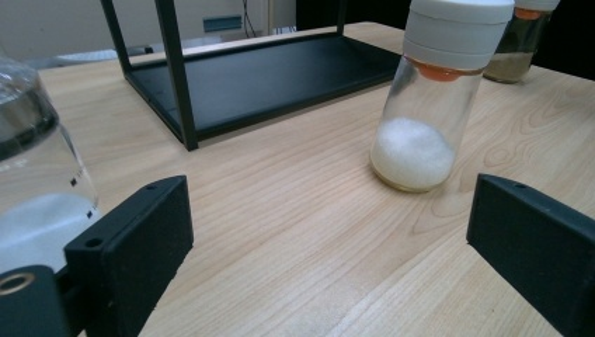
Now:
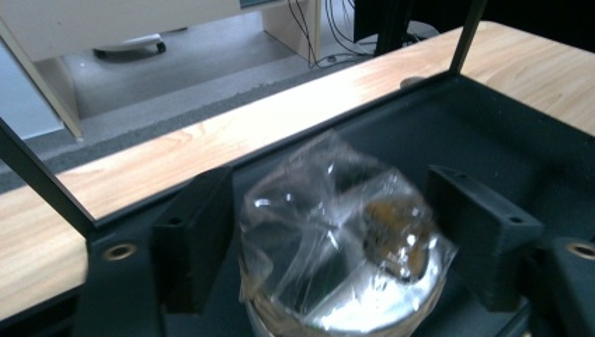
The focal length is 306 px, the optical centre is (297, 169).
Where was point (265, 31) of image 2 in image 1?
hidden
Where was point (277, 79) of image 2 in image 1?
hidden
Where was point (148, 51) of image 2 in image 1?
hidden
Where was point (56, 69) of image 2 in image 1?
hidden
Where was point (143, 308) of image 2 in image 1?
on the gripper
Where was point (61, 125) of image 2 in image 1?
hidden
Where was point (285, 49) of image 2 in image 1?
hidden
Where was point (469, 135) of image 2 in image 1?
[339, 52]
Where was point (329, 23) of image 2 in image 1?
hidden
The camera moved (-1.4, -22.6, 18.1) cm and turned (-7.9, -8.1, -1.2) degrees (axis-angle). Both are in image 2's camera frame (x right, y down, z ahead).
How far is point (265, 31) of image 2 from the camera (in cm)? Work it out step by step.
Match in image 1: hidden, so can't triangulate
Depth by eye ≈ 212.9 cm
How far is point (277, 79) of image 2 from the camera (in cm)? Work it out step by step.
Match in image 1: hidden, so can't triangulate
Depth by eye ≈ 166.2 cm
